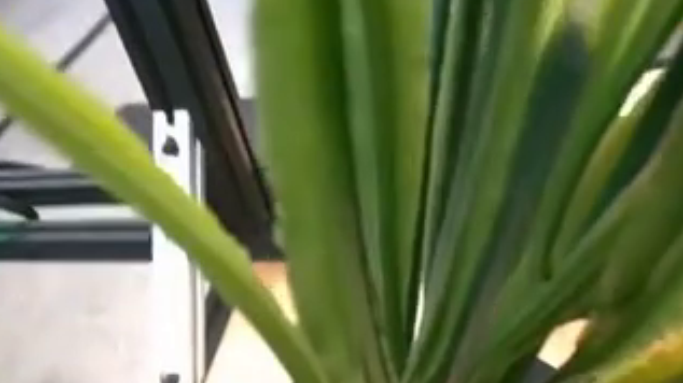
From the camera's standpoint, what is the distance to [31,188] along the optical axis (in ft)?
1.59

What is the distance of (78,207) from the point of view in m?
0.47

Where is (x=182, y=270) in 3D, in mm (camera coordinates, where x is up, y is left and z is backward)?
(-39, 78, -344)

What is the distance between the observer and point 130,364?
1.213 feet

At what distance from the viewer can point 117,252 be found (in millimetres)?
431

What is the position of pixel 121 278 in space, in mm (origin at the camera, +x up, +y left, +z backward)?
(-53, 133, -424)

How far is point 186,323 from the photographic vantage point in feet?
1.12

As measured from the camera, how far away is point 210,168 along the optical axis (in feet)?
1.21

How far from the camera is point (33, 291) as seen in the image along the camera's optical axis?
43.3cm

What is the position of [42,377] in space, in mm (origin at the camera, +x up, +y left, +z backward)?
(-101, 162, -375)

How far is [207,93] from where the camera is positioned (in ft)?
1.14

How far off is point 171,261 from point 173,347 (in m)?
0.04

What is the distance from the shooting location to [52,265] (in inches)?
17.61
